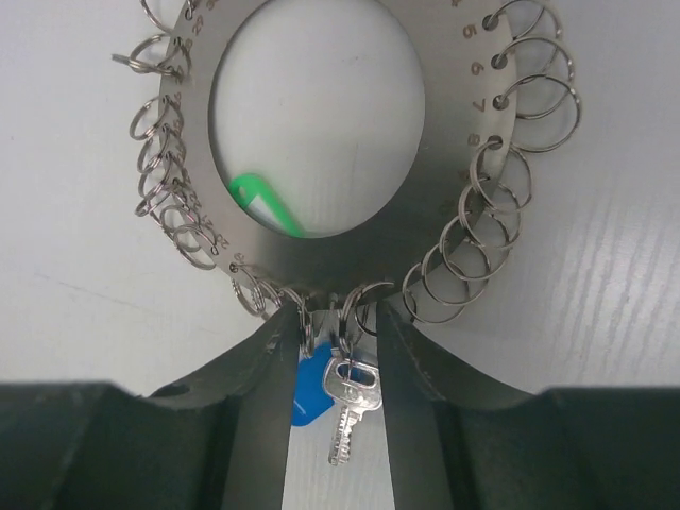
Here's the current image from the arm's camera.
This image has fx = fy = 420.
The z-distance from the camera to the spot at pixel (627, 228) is 12.3 cm.
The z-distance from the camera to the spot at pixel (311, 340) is 16.9 cm.
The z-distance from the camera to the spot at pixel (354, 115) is 14.9 cm.
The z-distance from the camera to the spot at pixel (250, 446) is 7.2 cm.
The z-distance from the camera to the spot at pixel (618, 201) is 12.2 cm.
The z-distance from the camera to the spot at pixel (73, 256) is 22.1 cm.
